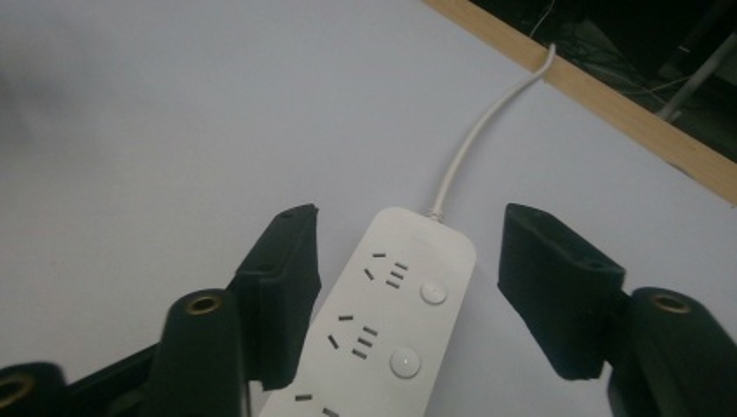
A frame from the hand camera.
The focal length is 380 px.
**Point x=732, y=131 — depth? Use cm. Leave out the unit.**
151.3

**Depth-wise, which is further back, point x=59, y=230 or point x=677, y=87?**
point x=677, y=87

**How far does the camera sit from point x=706, y=153? Use cm. Leave out the unit.**
38.3

**Compute the depth of point x=169, y=223 in camera coordinates. Use cm. Leave out the unit.**
25.2

**Quick sanity check: point x=421, y=110 more than 20 centimetres out from the camera?**
Yep.

**Guess how far point x=226, y=61 is from the lens. Use cm. Leave out the unit.**
36.3

